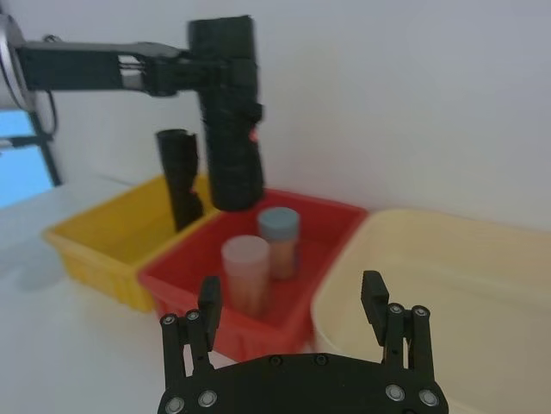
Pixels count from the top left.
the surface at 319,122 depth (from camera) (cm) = 46.6
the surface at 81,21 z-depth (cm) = 58.1
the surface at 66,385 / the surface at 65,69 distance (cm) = 28.5
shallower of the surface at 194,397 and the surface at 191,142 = surface at 194,397
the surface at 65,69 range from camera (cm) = 22.8
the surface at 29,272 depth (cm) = 44.9
